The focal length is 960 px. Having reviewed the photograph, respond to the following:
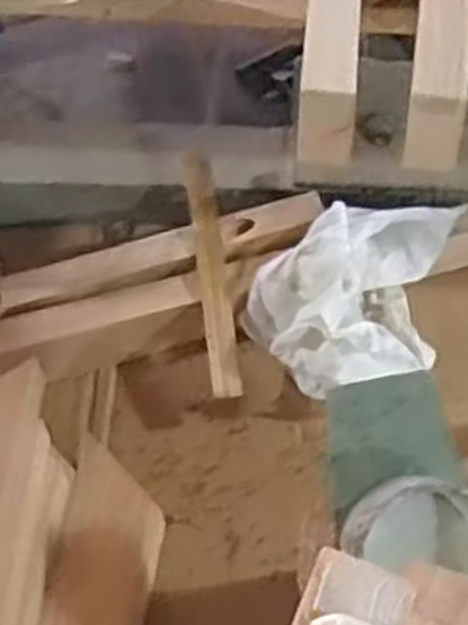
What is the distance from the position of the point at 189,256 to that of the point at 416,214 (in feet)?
0.618

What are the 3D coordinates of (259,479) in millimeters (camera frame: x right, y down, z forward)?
(20, 127, 720)

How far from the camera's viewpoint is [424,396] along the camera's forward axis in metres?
0.537

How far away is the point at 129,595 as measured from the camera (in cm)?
62.1

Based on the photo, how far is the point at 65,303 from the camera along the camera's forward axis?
0.775m

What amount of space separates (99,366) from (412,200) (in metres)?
0.306

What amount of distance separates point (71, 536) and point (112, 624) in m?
0.064

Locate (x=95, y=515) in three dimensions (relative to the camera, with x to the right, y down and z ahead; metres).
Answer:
(-0.090, 0.134, 0.636)

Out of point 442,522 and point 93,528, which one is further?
point 93,528

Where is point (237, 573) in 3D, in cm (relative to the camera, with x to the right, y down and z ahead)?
(0.3, 19.2, 69.5)

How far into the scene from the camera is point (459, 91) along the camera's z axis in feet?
1.693

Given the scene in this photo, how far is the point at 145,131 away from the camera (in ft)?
2.853

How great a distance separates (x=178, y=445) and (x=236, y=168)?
25.3 centimetres

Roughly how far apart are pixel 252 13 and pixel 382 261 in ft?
0.745

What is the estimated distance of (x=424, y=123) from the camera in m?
0.524

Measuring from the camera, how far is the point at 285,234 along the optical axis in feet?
2.625

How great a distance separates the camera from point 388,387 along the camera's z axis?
0.537 meters

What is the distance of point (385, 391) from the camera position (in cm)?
53.6

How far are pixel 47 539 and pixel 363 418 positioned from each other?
9.16 inches
